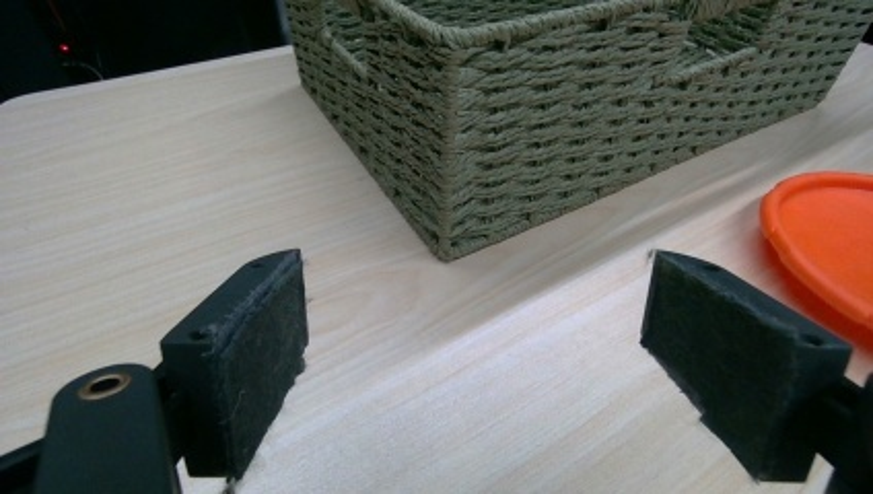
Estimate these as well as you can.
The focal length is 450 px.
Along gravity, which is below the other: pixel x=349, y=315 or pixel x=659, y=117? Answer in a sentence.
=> It's pixel x=349, y=315.
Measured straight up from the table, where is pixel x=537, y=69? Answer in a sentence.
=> It's 98 mm up.
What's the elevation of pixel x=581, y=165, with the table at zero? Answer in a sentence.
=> Its height is 34 mm.
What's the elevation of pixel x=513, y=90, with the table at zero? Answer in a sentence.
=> Its height is 91 mm.
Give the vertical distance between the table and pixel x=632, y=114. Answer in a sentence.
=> Its height is 57 mm.
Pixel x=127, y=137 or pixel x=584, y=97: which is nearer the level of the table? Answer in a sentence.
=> It's pixel x=127, y=137.
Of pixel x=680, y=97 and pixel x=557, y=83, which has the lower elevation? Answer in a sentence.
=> It's pixel x=680, y=97.
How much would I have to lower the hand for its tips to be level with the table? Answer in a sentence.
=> I'd estimate 99 mm.
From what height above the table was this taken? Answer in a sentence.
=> The camera is at 185 mm.
